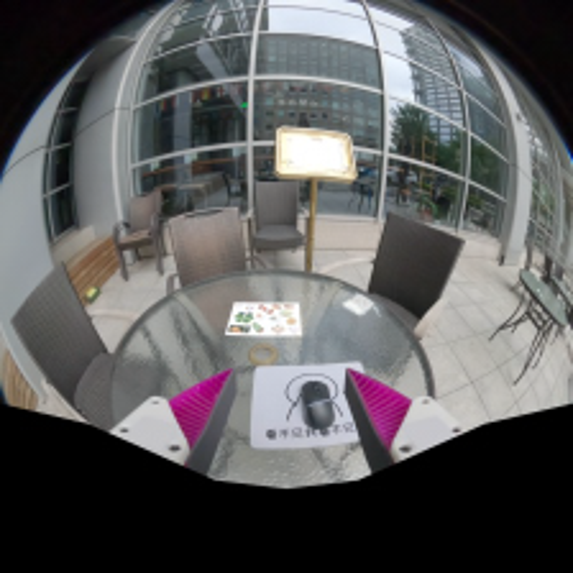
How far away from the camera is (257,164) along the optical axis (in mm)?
2542

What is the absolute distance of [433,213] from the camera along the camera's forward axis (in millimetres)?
2930

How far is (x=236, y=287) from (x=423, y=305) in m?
1.017

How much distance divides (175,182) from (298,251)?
201.9cm

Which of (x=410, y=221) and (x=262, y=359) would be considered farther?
(x=410, y=221)

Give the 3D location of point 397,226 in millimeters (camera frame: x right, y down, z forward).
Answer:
(665, -357, 1197)

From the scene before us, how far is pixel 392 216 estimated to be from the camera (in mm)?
1214

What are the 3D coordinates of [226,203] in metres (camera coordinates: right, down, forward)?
(-0.821, -1.116, 2.817)

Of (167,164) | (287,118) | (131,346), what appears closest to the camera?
(131,346)

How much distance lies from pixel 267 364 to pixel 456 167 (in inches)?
159.62

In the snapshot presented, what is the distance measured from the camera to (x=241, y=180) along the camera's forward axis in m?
2.672

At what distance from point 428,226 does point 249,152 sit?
88.08 inches

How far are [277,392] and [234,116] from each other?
3.080m

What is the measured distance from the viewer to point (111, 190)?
81.41 inches

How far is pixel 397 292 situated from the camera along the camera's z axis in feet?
4.068

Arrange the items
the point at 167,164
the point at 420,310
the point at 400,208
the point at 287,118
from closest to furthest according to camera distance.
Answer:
the point at 420,310 < the point at 287,118 < the point at 167,164 < the point at 400,208

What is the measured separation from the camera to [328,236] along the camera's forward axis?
9.790 ft

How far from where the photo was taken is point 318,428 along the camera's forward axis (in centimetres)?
37.4

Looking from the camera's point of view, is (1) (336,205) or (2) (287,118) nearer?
(2) (287,118)

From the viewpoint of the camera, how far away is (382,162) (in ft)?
8.029

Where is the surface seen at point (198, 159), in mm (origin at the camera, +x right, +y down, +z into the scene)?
(-1185, -1680, 2474)

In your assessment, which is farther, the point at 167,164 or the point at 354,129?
the point at 167,164

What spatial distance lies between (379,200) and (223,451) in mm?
3172
